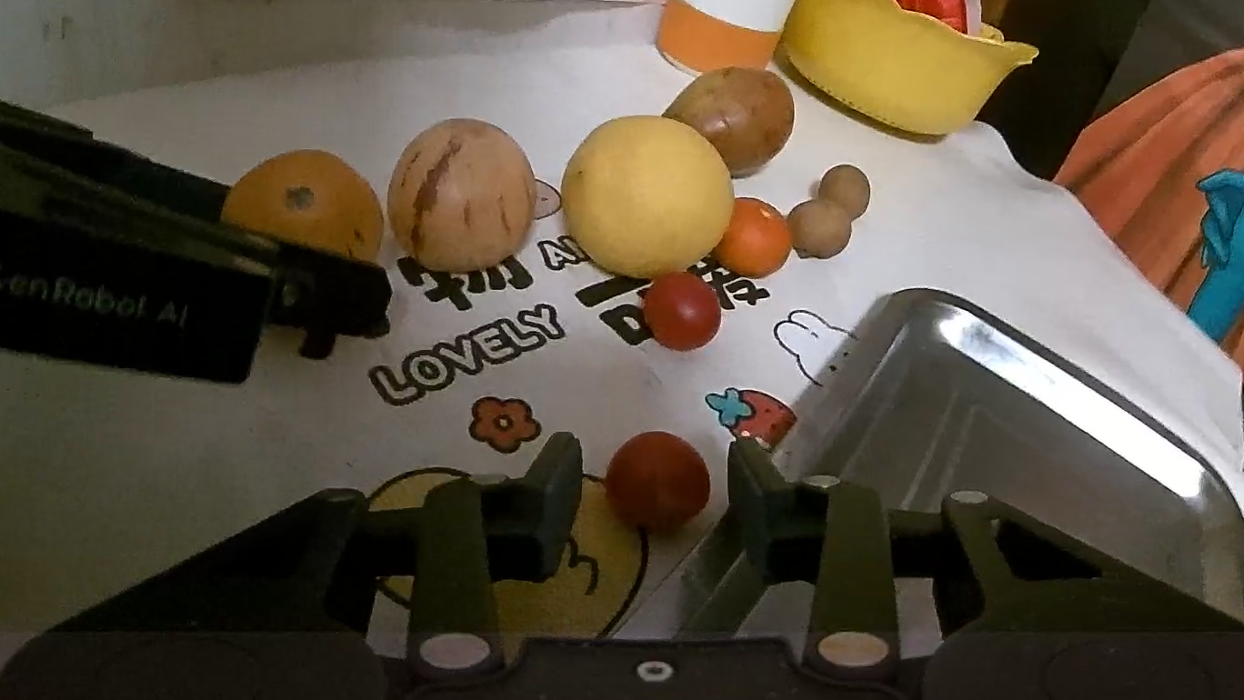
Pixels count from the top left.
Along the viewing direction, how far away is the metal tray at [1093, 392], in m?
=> Depth: 0.257m.
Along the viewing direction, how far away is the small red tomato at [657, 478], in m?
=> Depth: 0.159m.
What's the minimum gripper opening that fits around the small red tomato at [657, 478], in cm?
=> Approximately 2.5cm.
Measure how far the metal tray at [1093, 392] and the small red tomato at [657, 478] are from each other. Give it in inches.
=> Best guess: 8.6in.
